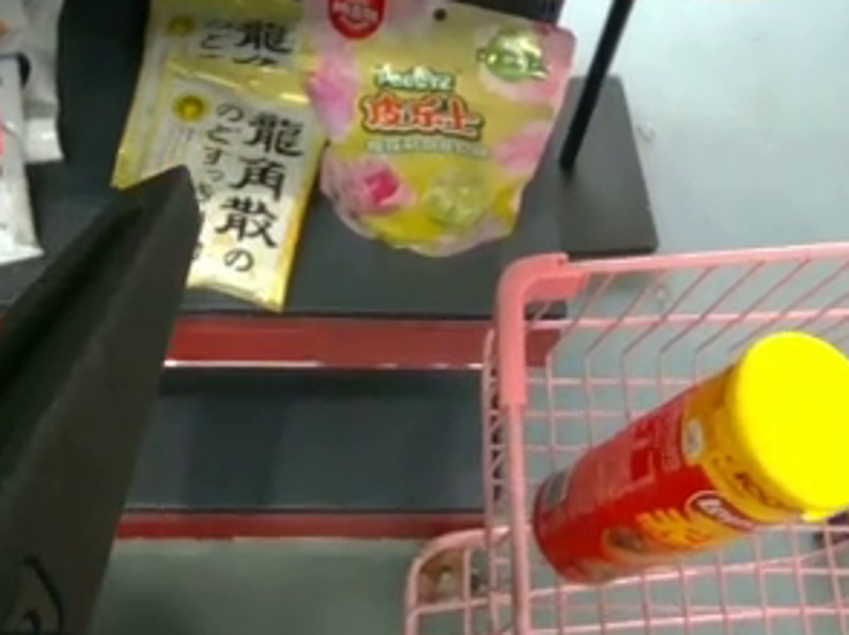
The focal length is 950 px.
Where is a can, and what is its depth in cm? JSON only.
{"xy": [755, 454], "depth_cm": 34.9}
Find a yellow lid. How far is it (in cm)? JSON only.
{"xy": [807, 402], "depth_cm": 36.4}
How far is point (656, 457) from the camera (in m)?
0.409
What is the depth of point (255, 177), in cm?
70.0
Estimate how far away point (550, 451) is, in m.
1.152
